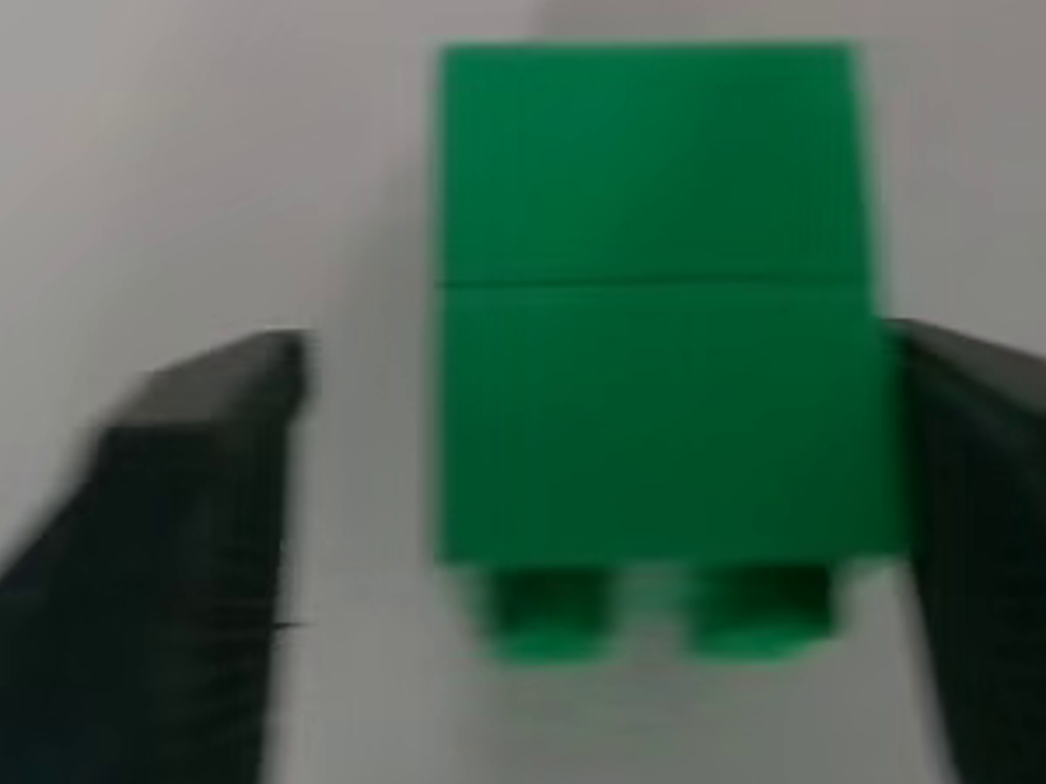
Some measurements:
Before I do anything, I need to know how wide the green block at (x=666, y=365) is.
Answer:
31 millimeters
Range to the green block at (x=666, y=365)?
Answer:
93 millimeters
